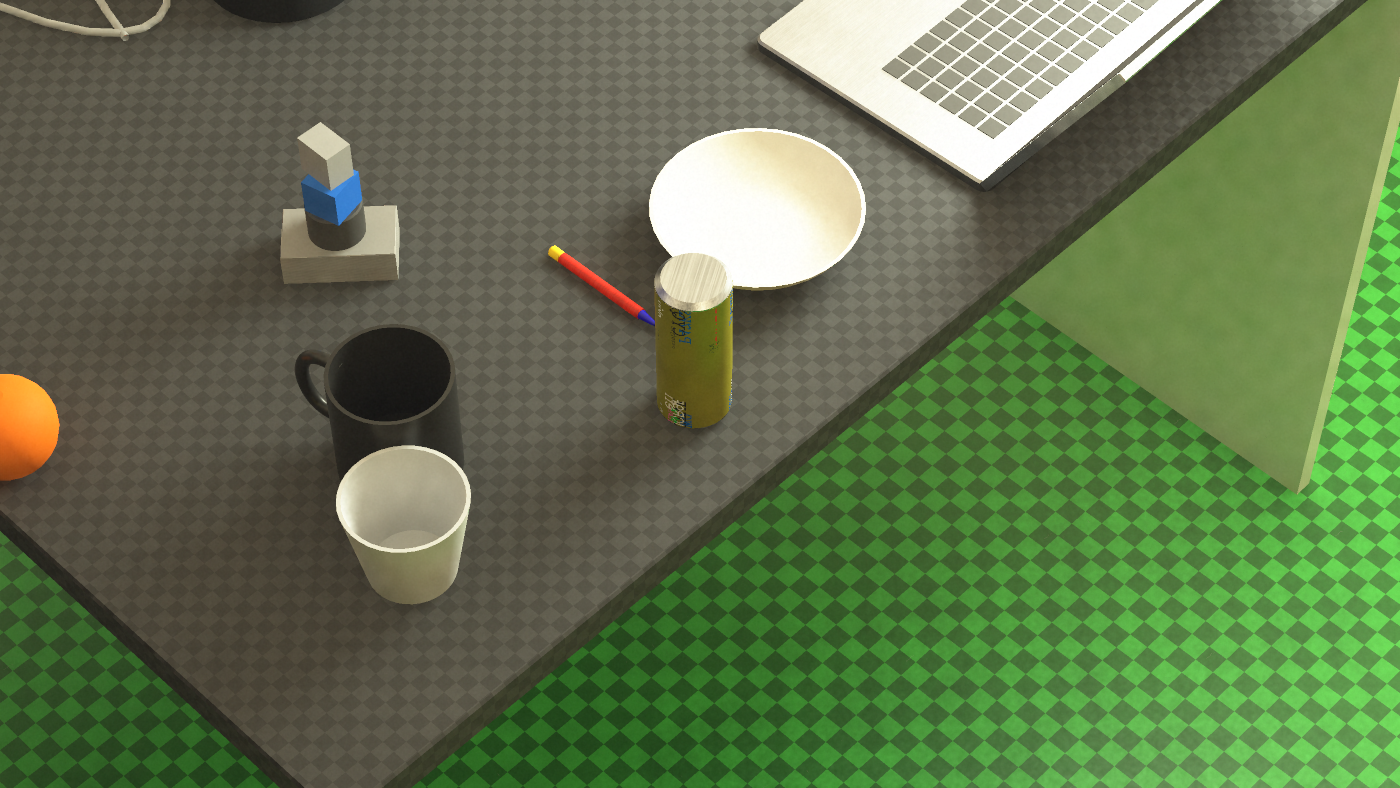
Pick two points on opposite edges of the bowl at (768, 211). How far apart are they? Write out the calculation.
Physical size ~ 15.2 cm
Edges: (669, 161), (847, 251)
Apparent size = sqrt((847 - 669)**2 + (251 - 161)**2) = 199 px
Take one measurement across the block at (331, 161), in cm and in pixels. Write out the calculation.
Physical size ~ 4.6 cm
Edges: (300, 136), (351, 176)
Apparent size = sqrt((351 - 300)**2 + (176 - 136)**2) = 65 px
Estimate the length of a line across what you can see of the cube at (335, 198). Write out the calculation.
Physical size ~ 4.1 cm
Edges: (304, 201), (361, 196)
Apparent size = sqrt((361 - 304)**2 + (201 - 196)**2) = 57 px
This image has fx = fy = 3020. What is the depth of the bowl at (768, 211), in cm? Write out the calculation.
Depth = focal length * physical size / apparent size = 3020 * 15.2 / 199 = 230.7 cm
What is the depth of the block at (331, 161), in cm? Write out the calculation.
Depth = focal length * physical size / apparent size = 3020 * 4.6 / 65 = 213.7 cm
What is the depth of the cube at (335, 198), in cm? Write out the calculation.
Depth = focal length * physical size / apparent size = 3020 * 4.1 / 57 = 217.2 cm
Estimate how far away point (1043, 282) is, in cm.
311.9
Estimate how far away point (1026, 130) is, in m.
2.29
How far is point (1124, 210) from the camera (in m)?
2.95
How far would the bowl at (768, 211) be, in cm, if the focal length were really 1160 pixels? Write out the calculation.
Depth = focal length * physical size / apparent size = 1160 * 15.2 / 199 = 88.6 cm
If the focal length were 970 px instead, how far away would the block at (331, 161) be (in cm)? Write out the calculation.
Depth = focal length * physical size / apparent size = 970 * 4.6 / 65 = 68.6 cm
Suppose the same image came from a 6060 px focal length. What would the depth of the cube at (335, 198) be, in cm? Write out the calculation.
Depth = focal length * physical size / apparent size = 6060 * 4.1 / 57 = 435.9 cm
